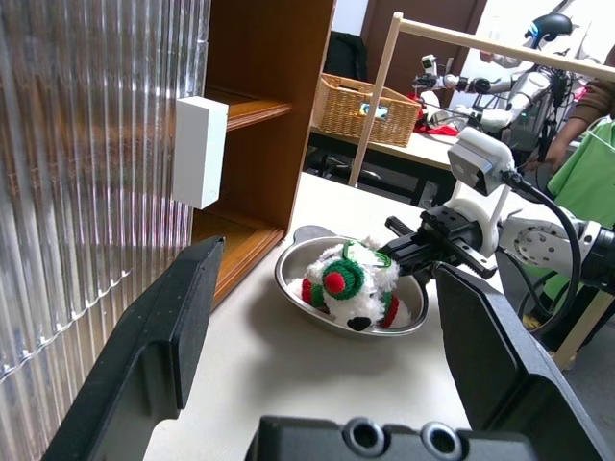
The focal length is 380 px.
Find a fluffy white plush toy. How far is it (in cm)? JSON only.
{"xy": [349, 283], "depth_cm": 31.3}
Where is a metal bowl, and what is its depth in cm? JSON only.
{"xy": [306, 250], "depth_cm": 40.6}
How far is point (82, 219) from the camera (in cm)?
15.4
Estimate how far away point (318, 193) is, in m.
0.678
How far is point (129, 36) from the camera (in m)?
0.146
